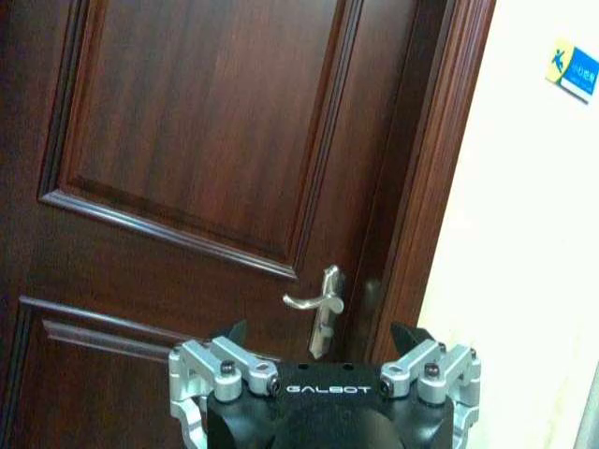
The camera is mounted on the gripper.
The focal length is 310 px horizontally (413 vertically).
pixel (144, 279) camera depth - 50.8 centimetres
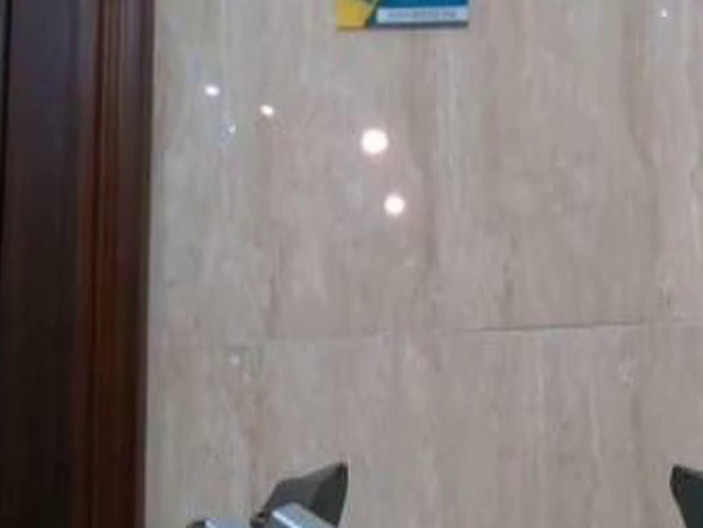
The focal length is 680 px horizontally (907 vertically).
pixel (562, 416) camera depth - 53.4 centimetres
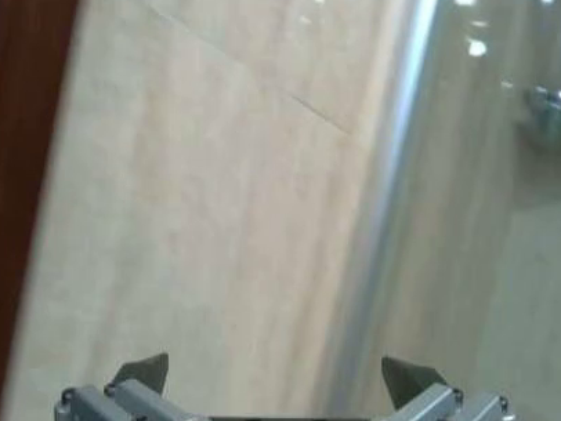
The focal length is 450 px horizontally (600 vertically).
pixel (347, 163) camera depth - 72.9 centimetres
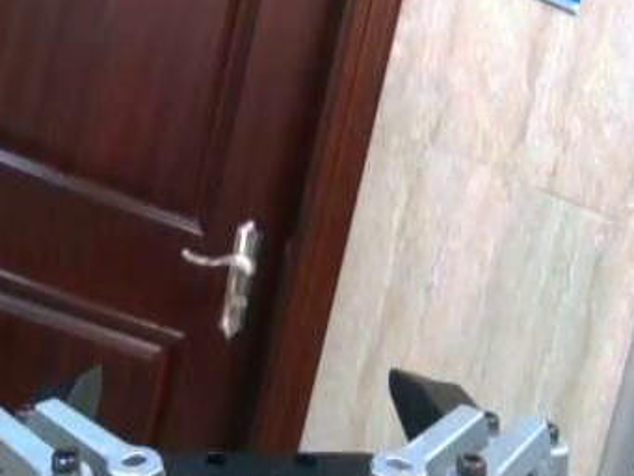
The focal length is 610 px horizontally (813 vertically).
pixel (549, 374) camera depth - 99.8 centimetres
